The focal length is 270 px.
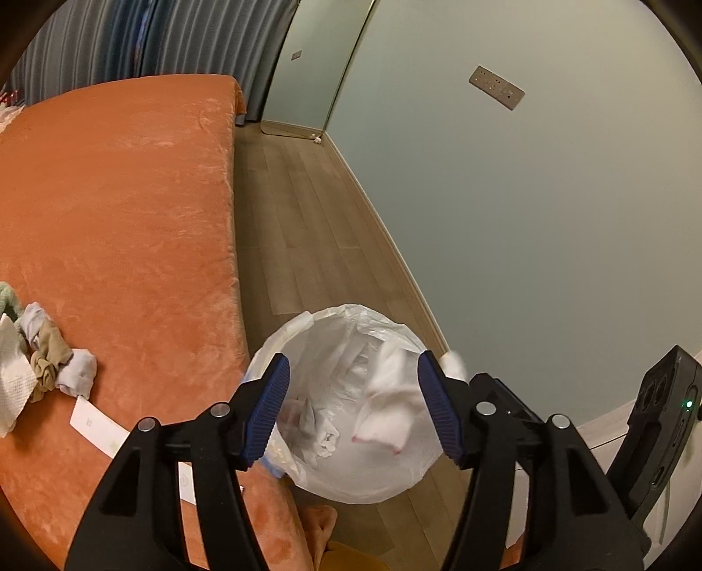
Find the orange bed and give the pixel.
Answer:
(119, 211)

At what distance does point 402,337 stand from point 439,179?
2.806 ft

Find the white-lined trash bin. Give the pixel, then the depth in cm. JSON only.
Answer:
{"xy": [307, 324], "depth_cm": 33.4}

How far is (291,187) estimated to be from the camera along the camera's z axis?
1364mm

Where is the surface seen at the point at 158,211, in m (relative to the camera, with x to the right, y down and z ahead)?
(-0.336, -0.128, 0.367)

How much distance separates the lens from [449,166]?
954 millimetres

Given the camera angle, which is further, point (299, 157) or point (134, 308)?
point (299, 157)

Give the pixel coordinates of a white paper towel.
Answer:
(11, 386)

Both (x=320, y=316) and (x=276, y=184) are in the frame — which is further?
(x=276, y=184)

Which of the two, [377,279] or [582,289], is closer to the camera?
[582,289]

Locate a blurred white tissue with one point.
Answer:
(386, 413)

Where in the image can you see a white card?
(99, 428)

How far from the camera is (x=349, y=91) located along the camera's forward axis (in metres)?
1.496

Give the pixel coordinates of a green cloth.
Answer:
(6, 299)

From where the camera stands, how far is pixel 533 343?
0.723 metres

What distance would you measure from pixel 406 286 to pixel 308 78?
1.585m

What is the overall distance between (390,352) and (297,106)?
193.6cm

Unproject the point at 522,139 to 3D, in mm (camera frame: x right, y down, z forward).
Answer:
(561, -482, 665)

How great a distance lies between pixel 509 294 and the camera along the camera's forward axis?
31.54 inches

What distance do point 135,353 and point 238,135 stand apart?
5.748ft

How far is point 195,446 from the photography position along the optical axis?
0.199 ft

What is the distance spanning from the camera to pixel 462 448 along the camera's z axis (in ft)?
0.216

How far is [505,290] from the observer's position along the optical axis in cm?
81.1
